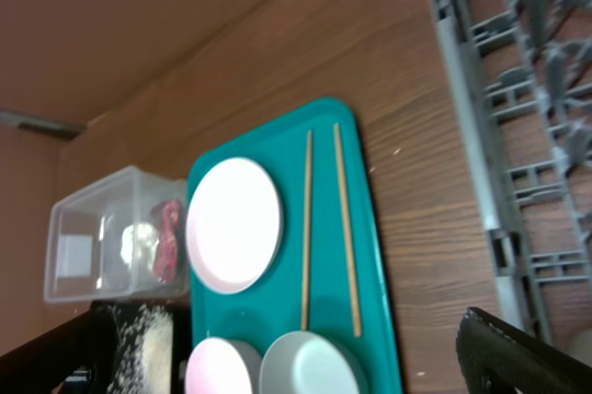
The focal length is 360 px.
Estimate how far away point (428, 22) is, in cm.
37.9
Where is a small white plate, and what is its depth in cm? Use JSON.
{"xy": [235, 215], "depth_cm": 50.7}
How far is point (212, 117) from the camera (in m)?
0.586
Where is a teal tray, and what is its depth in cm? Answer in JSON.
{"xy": [249, 316], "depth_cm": 46.8}
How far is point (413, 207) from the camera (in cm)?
35.9
